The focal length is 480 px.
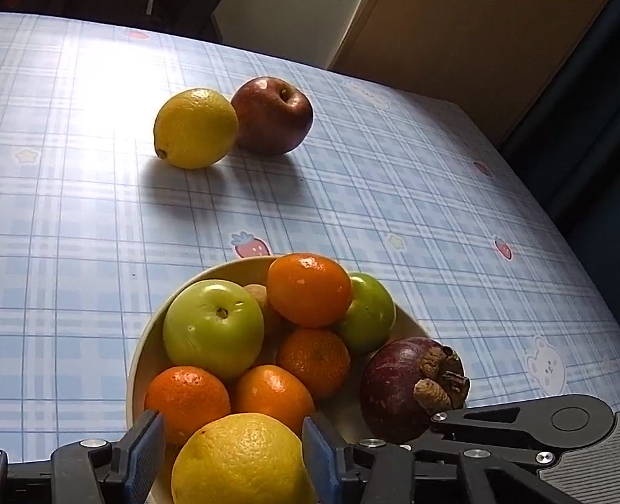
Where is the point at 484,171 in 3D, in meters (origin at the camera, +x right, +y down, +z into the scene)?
(0.232, -0.109, 0.605)

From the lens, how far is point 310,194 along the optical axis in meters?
0.382

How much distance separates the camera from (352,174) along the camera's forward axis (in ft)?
1.421

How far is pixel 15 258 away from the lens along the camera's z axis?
224 mm

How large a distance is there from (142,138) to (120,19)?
0.841 metres

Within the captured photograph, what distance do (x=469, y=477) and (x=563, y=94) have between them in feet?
2.571

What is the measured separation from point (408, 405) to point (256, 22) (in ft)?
4.297

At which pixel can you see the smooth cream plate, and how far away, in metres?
(140, 367), 0.192 metres

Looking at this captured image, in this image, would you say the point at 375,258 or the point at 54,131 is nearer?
the point at 54,131

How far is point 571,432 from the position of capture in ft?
0.564

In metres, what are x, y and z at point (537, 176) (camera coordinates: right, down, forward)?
(0.394, -0.136, 0.762)

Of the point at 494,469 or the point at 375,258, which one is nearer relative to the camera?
the point at 494,469

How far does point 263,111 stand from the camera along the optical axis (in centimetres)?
35.1

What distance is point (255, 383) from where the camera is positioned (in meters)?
0.206

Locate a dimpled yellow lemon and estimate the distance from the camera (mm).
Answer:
(242,486), 135 mm

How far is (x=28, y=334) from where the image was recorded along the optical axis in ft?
0.663

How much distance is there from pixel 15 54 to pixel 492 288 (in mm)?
479

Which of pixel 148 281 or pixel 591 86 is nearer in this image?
pixel 148 281

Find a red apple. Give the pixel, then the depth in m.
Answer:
(272, 115), 0.352 m

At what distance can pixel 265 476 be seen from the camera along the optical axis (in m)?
0.138
